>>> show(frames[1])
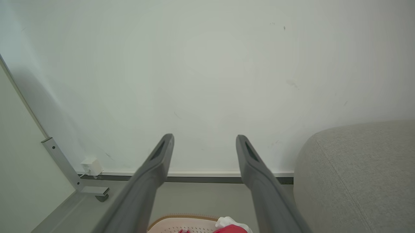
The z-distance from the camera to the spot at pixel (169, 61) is 0.553 m.
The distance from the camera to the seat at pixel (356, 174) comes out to 0.266 m.
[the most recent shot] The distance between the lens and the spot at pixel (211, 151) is 0.699 m.
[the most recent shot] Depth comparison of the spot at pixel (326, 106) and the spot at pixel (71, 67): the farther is the spot at pixel (71, 67).
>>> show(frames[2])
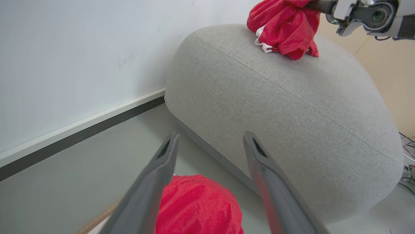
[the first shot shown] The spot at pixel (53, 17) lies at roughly 0.571 m from the camera.
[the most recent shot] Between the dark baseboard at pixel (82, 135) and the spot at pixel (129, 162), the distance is 0.150 m.
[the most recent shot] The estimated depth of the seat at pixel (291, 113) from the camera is 0.294 m.
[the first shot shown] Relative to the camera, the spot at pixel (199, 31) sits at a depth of 0.487 m.
